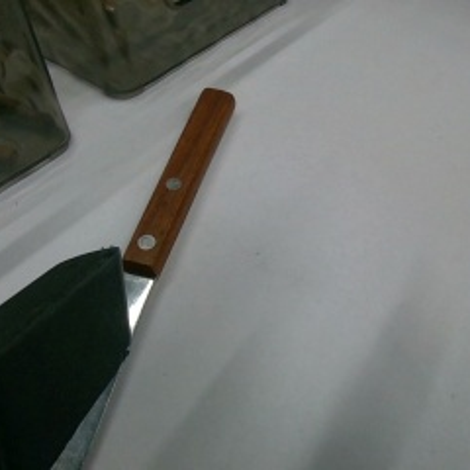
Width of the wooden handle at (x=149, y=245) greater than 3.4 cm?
No.
